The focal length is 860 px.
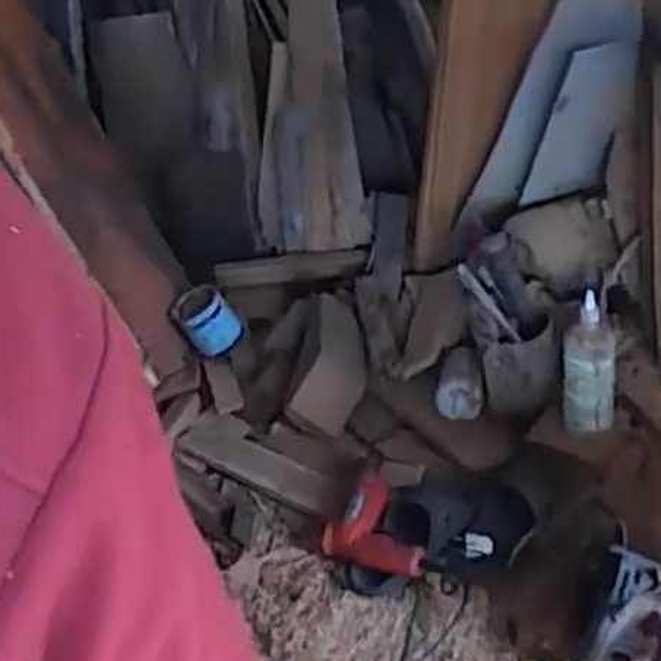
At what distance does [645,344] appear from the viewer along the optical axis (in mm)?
1772

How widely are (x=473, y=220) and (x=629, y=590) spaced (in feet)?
3.98

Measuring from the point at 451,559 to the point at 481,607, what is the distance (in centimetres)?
9.1

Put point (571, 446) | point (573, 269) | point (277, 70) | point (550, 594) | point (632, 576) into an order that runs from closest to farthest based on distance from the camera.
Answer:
point (632, 576)
point (550, 594)
point (571, 446)
point (573, 269)
point (277, 70)

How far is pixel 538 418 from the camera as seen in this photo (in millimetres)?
1641

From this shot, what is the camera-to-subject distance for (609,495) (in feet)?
5.02

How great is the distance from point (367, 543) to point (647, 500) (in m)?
0.48

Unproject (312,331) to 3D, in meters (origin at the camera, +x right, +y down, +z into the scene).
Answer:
(-0.044, -0.001, 2.083)

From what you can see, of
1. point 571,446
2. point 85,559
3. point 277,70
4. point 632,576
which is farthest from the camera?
point 277,70

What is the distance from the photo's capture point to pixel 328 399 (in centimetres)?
189.3

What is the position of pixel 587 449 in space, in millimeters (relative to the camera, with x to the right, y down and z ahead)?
(455, 208, 1563)

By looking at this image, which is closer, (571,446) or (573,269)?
(571,446)

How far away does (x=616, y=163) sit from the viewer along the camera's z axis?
5.992 ft

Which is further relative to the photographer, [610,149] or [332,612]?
[610,149]

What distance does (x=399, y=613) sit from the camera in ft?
4.66

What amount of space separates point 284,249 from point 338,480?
1051 millimetres

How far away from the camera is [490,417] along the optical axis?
1.69 metres

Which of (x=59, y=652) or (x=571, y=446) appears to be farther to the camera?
(x=571, y=446)

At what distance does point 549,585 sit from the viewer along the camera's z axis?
1.40 m

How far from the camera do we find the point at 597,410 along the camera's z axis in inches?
62.81

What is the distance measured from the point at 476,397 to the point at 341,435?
0.31 m

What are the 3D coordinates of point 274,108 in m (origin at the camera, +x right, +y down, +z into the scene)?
(-0.177, -0.699, 2.638)

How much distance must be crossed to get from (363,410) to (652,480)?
0.59 m
